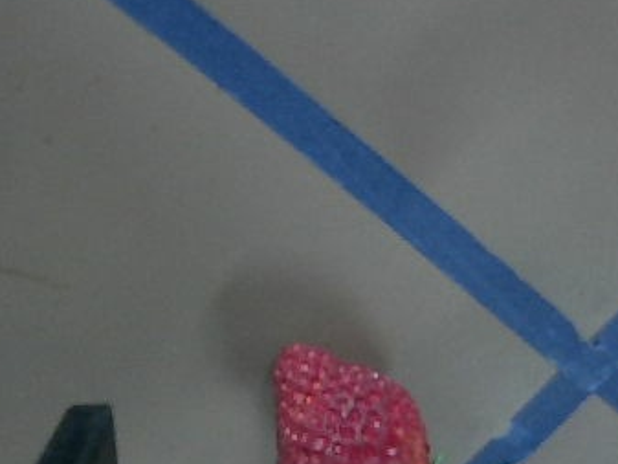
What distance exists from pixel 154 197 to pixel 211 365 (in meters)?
0.039

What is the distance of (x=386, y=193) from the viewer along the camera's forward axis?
0.574 ft

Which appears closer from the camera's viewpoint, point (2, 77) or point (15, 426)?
point (2, 77)

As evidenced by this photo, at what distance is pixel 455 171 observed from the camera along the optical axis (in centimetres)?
17.4

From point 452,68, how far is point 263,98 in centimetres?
3.8

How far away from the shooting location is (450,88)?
6.67 inches

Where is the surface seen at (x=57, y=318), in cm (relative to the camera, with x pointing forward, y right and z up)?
(17.9, -5.2, -1.8)

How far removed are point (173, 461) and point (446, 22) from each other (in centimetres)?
11.0

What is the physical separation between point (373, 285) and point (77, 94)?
0.071 m

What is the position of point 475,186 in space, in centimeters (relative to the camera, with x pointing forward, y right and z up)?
(17.6, 3.4, 0.9)

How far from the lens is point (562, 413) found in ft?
0.632

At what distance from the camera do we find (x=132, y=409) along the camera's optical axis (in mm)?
186

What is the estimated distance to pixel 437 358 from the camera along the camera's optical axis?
187mm

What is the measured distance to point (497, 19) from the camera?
6.54 inches

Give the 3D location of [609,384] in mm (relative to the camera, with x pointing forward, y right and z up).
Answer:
(191, 67, -34)

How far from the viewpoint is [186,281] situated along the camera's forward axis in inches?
7.01

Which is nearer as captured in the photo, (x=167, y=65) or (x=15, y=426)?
(x=167, y=65)

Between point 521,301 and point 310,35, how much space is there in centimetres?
7.2

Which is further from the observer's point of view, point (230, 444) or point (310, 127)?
point (230, 444)

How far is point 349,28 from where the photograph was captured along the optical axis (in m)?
0.165

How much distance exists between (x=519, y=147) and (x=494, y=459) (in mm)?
72
